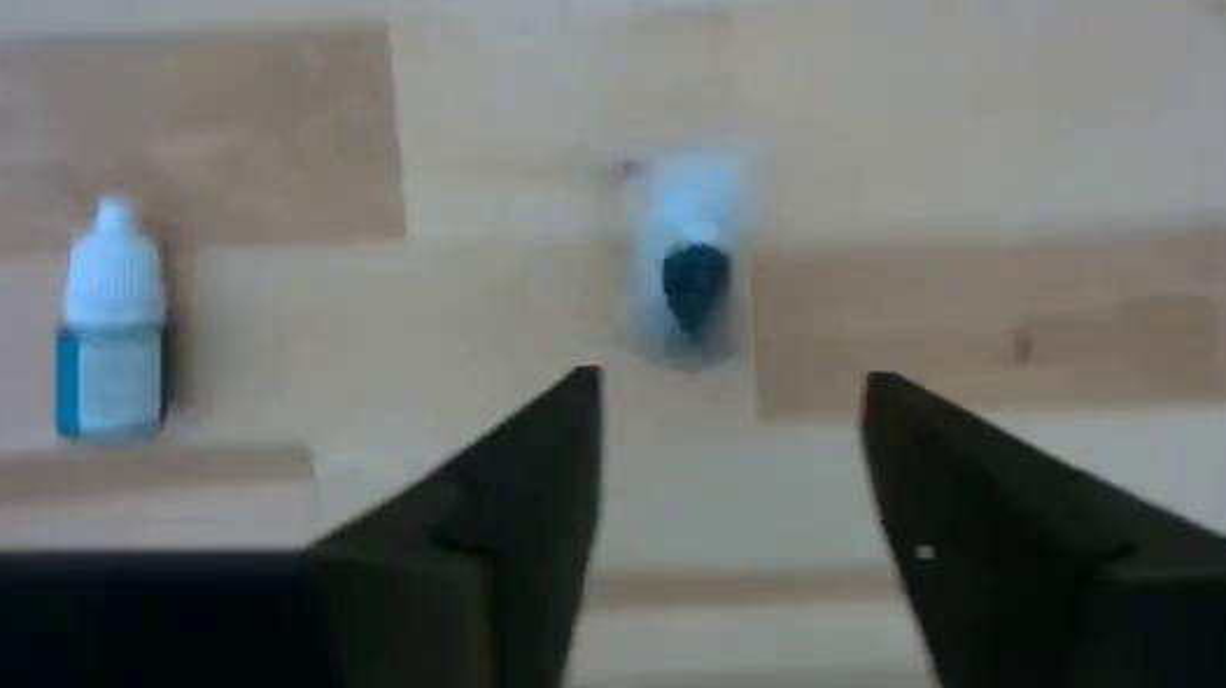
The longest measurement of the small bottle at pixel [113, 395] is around 4.9 cm.
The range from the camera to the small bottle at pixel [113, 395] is 15.1 cm.
